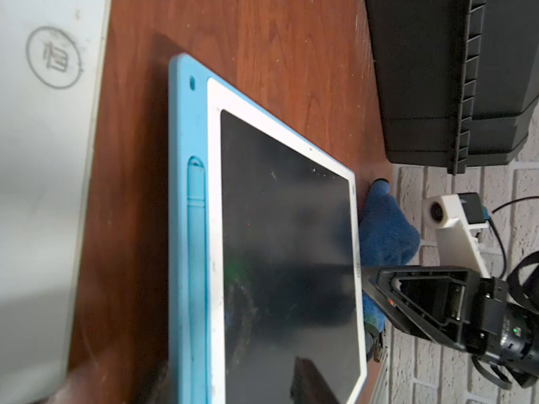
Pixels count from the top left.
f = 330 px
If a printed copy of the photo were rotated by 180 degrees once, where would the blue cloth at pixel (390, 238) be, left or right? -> left
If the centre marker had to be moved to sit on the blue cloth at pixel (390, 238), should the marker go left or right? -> right
